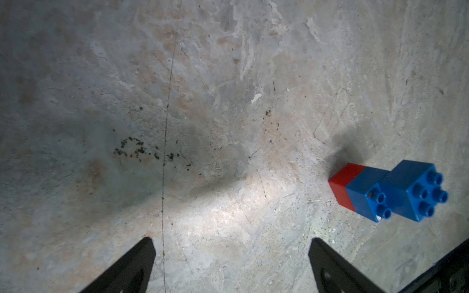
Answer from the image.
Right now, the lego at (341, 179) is 13 centimeters from the gripper tips.
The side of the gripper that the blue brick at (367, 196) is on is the right.
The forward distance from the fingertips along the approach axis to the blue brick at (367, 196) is 4 centimeters.
